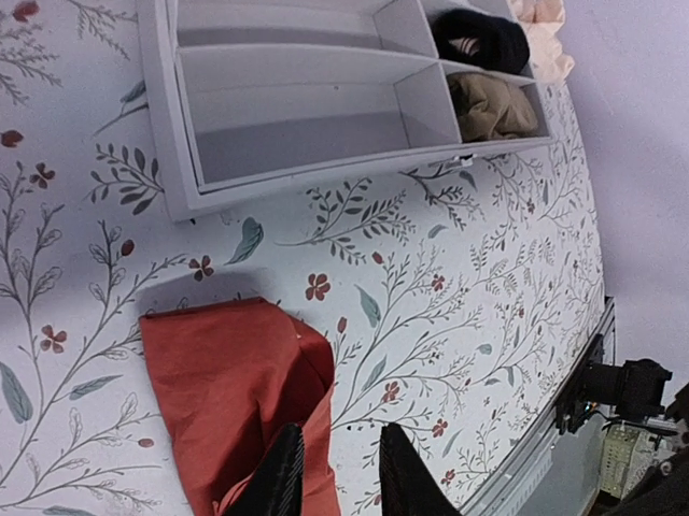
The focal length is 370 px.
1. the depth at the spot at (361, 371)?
228 mm
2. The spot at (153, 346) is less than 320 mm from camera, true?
Yes
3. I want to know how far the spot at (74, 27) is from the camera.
130 mm
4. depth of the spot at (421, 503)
57 mm
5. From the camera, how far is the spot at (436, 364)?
269 mm
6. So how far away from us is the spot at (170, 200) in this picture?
154 mm
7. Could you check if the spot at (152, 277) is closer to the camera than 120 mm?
No
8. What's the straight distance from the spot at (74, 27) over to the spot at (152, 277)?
140 mm
